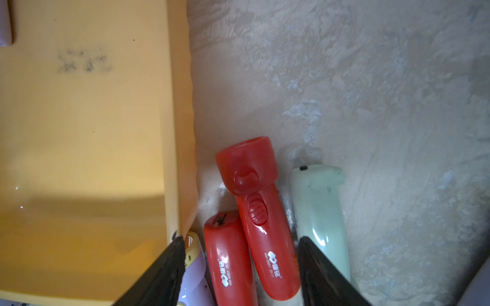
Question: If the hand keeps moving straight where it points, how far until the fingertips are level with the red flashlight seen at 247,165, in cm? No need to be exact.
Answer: 4

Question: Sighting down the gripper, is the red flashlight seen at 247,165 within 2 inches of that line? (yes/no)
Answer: Yes.

